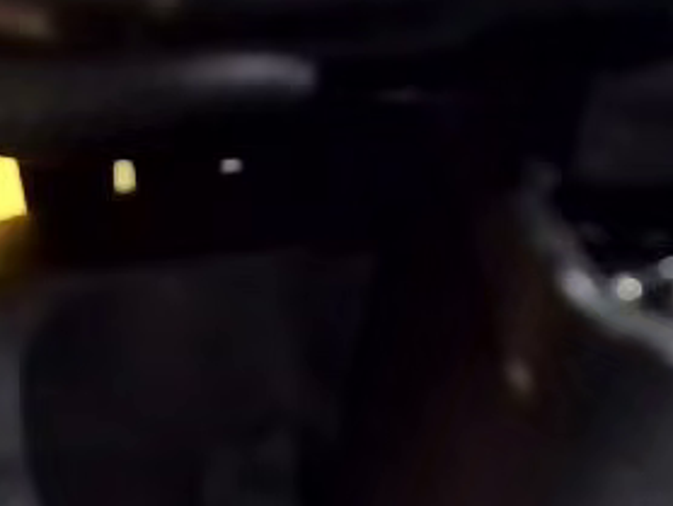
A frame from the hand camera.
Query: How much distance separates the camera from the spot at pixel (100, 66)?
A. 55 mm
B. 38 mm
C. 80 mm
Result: A
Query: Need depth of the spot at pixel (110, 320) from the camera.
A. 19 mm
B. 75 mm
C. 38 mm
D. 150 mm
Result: B
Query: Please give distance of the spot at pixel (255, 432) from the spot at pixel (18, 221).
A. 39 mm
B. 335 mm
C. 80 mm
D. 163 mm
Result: A
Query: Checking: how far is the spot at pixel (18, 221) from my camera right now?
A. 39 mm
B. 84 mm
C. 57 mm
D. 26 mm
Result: B
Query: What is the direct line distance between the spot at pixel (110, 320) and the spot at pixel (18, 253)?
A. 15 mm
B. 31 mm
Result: A
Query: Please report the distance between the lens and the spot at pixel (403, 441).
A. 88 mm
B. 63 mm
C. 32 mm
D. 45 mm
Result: B
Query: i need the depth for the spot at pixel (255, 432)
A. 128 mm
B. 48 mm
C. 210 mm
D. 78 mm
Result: D
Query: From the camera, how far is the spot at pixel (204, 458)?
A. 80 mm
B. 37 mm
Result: A
